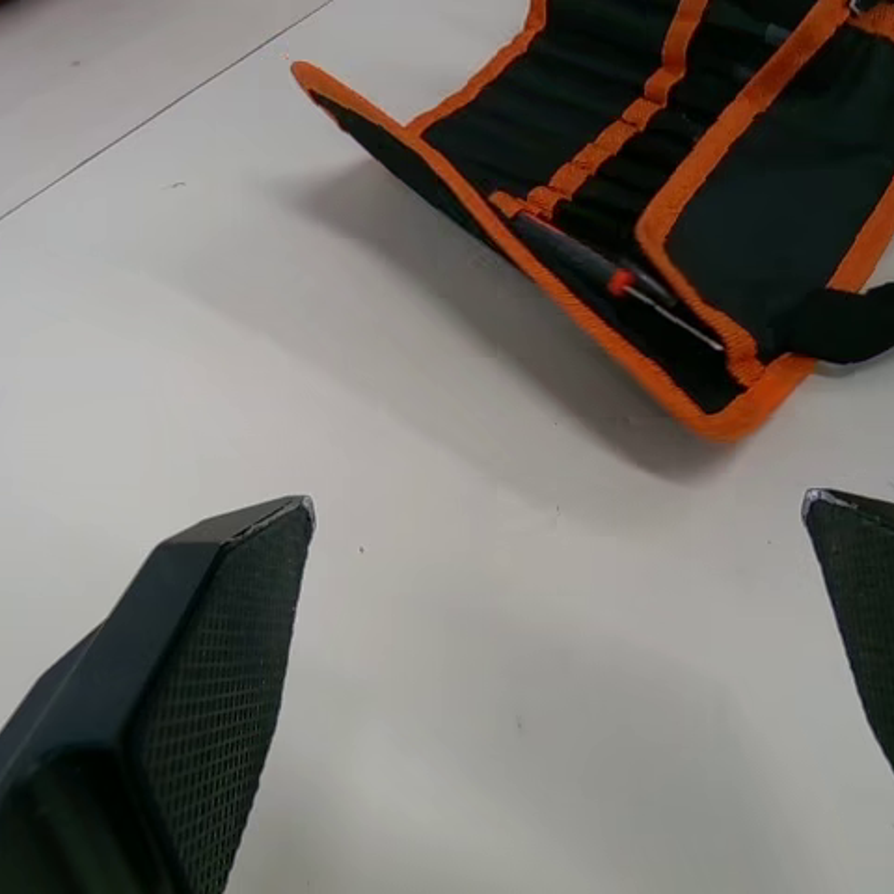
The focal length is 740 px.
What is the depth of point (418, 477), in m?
0.197
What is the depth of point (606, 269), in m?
0.207
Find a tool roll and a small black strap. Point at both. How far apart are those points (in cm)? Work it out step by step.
Tool roll: pixel (703, 168), depth ≈ 23.7 cm
Small black strap: pixel (835, 326), depth ≈ 20.3 cm
Difference in the image plane ≈ 6.3 cm
Depth difference = 23.7 - 20.3 = 3.4 cm
Distance = sqrt(difference in the image plane^2 + depth difference^2) = sqrt(6.3^2 + 3.4^2) = 7.2 cm
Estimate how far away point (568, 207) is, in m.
0.240
